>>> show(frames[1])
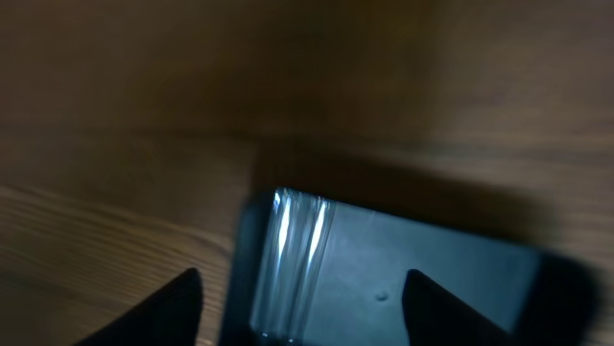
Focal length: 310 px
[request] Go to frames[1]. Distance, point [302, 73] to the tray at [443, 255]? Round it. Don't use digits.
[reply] Fifteen centimetres.
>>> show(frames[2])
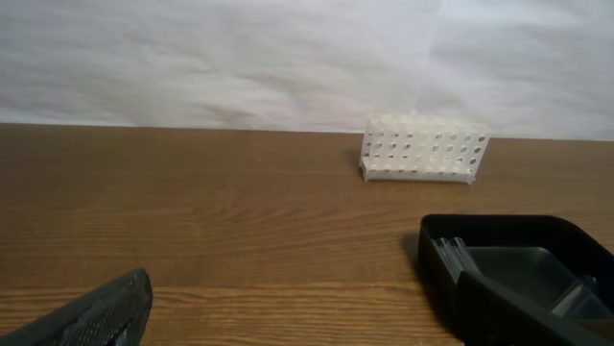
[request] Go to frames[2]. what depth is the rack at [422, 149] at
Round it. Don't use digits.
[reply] Forty-seven centimetres.
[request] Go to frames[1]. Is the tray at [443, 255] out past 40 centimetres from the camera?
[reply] No.
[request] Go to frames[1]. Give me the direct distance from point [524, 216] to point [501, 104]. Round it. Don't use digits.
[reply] Seven centimetres.
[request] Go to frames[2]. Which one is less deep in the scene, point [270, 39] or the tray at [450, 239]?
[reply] The tray at [450, 239].
